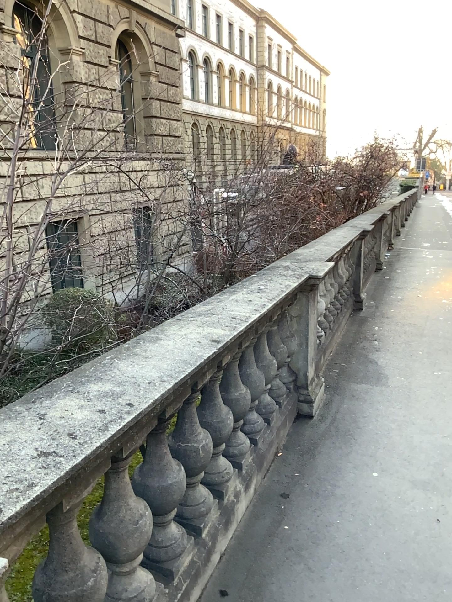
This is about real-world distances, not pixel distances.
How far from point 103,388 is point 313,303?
7.88ft

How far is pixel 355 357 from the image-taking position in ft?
15.3

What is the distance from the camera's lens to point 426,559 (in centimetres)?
219

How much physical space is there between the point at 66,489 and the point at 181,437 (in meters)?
0.86

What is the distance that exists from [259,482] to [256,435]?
249 millimetres

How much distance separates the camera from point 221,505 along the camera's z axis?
2.26 meters

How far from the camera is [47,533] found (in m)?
1.25

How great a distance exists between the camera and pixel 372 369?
4383 mm

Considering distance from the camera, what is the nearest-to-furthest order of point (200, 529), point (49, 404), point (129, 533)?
point (49, 404) < point (129, 533) < point (200, 529)

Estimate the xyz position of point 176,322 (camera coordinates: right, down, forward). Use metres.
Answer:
(-0.20, 0.11, 2.04)

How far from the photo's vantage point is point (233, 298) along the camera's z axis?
2459mm

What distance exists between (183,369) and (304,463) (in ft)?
5.46

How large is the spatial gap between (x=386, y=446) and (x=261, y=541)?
3.90 feet

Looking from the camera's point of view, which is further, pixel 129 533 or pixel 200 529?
pixel 200 529

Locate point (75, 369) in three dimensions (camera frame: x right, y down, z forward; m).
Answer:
(-0.48, 0.24, 1.59)

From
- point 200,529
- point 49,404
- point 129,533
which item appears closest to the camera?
point 49,404

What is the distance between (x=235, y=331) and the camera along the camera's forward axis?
1.97m

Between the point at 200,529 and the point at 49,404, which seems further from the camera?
the point at 200,529

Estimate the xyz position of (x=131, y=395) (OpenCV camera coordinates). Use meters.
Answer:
(-0.25, 0.27, 1.35)

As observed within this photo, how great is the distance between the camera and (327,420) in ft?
11.3

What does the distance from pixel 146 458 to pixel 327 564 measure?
1.06m

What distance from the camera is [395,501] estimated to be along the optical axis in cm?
259
